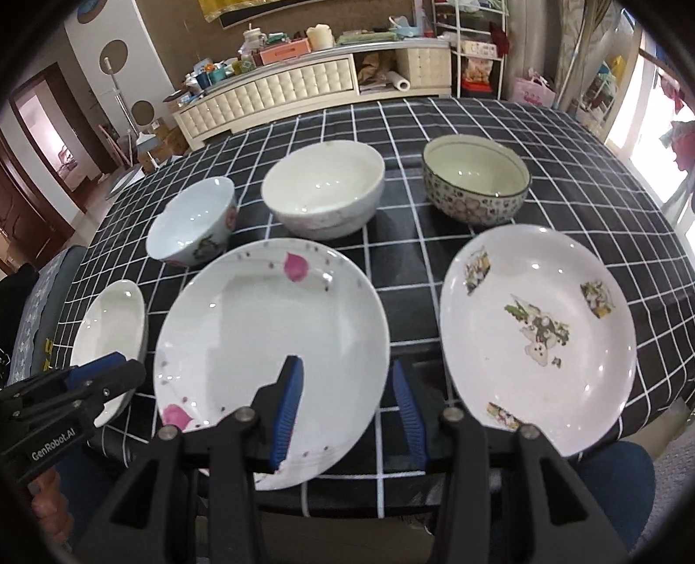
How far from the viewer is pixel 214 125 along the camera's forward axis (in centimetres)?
126.0

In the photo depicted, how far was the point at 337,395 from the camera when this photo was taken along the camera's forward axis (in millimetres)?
153

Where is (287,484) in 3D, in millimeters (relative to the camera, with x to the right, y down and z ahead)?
(-31, 103, 105)

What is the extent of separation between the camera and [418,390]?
3.44 inches

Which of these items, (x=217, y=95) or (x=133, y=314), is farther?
(x=217, y=95)

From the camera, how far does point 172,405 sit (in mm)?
150

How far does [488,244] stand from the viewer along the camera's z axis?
17.3 centimetres

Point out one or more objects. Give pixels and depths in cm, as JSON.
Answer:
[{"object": "cream bowl", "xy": [323, 194], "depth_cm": 24.9}, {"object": "dotted bowl", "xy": [476, 183], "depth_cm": 23.0}, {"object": "patterned plate", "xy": [539, 330], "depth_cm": 15.5}]

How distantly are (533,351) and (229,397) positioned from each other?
22.0cm

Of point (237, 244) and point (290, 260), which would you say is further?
point (237, 244)

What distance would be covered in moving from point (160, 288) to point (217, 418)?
174 mm

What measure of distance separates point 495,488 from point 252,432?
0.14 m

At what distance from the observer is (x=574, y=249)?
0.16m

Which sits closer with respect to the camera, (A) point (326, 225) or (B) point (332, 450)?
(B) point (332, 450)

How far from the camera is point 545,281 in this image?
0.560 feet

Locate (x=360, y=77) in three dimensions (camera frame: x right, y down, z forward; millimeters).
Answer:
(74, -1207, 1237)

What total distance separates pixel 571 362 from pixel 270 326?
230 mm

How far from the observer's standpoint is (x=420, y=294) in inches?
7.61
